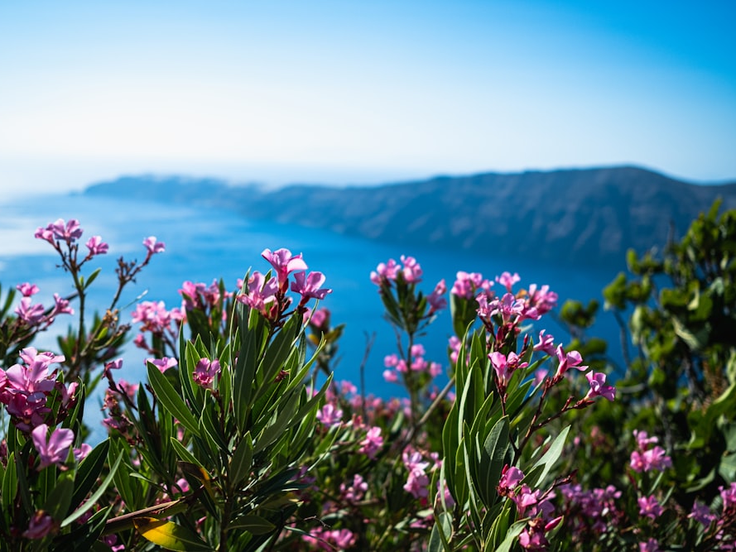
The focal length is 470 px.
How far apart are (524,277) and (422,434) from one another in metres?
9.54

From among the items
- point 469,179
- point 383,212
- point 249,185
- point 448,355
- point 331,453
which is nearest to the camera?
point 331,453

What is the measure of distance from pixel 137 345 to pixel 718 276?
318 cm

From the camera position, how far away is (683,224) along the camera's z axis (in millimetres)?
15224

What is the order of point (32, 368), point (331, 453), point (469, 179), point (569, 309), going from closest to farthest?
point (32, 368)
point (331, 453)
point (569, 309)
point (469, 179)

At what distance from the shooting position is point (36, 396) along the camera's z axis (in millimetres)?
553

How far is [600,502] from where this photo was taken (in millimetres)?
1402

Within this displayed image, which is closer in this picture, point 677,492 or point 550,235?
point 677,492

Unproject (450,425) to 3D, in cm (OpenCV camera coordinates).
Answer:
(14, 26, 82)

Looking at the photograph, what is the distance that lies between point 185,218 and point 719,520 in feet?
19.0

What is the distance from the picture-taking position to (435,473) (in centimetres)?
87

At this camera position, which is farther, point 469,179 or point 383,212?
point 469,179

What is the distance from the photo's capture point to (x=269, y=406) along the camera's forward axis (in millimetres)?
680

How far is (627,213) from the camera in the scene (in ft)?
51.0

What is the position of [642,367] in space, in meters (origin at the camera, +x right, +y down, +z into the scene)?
(2.17, 0.72, 3.76)

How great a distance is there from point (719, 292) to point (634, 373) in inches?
74.6

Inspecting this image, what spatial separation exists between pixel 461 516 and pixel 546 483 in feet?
3.47

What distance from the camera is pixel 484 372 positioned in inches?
34.4

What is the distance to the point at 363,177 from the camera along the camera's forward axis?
65.4 feet

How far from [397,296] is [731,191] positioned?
1650 cm

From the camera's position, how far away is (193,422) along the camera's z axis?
68 centimetres

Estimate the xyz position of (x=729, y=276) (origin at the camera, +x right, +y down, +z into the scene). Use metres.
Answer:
(2.05, 0.00, 2.71)

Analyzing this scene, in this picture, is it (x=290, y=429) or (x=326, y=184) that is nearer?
(x=290, y=429)
